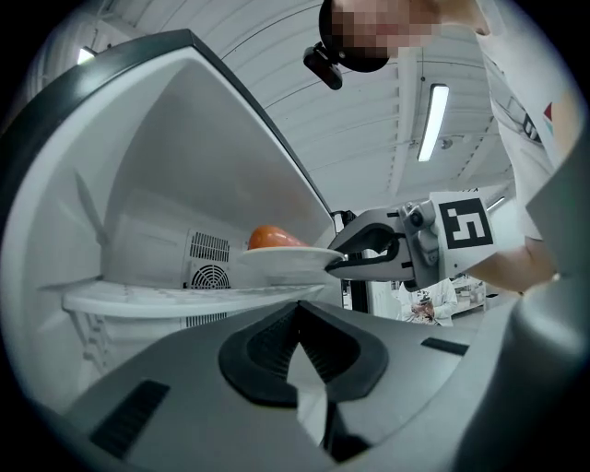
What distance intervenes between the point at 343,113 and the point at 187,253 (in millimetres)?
2024

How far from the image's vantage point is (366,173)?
235.4cm

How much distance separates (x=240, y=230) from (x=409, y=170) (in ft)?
10.694

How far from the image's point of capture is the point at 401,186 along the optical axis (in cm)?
268.8

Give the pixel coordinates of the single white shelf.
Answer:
(184, 296)

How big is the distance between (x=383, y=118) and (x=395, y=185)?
61.63 inches

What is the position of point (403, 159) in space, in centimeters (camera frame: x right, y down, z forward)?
(168.5, -120.2, 171.0)

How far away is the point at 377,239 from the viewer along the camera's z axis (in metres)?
0.177

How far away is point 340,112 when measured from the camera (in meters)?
1.303

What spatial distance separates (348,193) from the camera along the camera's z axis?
298.2 centimetres

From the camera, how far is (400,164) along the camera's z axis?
184.9 centimetres

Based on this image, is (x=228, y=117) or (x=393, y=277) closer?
(x=228, y=117)

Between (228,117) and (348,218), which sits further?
(348,218)

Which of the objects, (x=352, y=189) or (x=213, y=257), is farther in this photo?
(x=352, y=189)

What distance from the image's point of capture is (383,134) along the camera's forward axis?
1.520 metres

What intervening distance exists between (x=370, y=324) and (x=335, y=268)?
0.100 m

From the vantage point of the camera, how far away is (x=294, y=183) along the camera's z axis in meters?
0.194

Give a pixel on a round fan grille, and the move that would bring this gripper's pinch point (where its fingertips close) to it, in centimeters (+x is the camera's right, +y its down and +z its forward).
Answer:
(212, 278), offset (-17.0, 3.1, 12.9)

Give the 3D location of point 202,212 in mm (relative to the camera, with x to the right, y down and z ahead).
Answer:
(-178, -43, 233)
